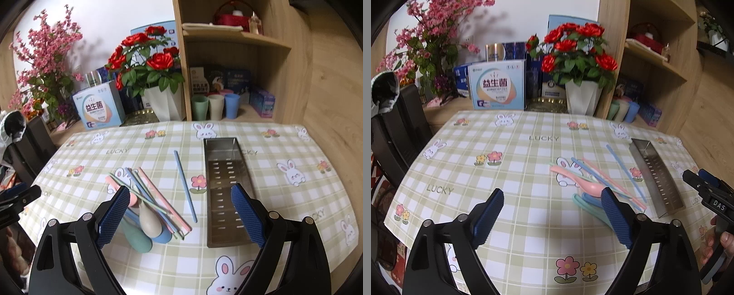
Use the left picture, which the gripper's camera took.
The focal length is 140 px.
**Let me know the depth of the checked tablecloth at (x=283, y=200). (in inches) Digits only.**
9.5

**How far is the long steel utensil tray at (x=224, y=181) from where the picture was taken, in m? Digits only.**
0.314

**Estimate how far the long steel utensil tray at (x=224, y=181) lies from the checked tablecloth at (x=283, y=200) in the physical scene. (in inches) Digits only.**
6.2

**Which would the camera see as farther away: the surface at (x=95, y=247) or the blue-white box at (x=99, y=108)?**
blue-white box at (x=99, y=108)

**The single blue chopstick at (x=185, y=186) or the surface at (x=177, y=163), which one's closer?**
single blue chopstick at (x=185, y=186)

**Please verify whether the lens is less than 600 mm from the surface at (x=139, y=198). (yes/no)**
yes

